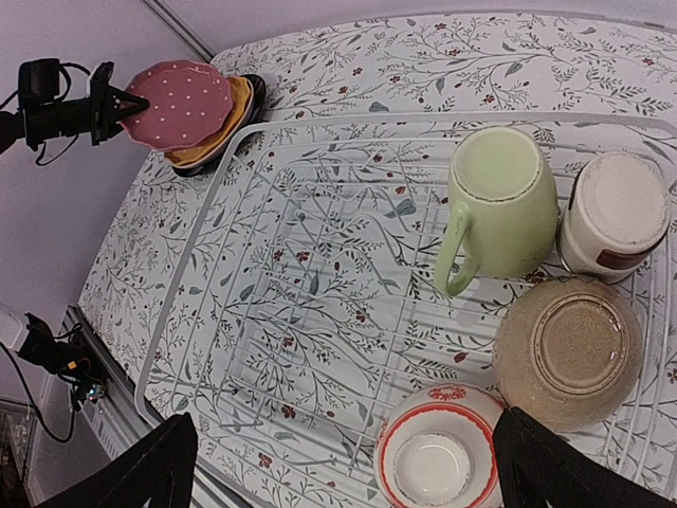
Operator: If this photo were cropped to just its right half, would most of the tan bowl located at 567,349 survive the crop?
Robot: yes
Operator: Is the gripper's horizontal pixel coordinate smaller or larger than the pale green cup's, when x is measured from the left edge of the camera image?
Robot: smaller
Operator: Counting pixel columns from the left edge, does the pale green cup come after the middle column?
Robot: yes
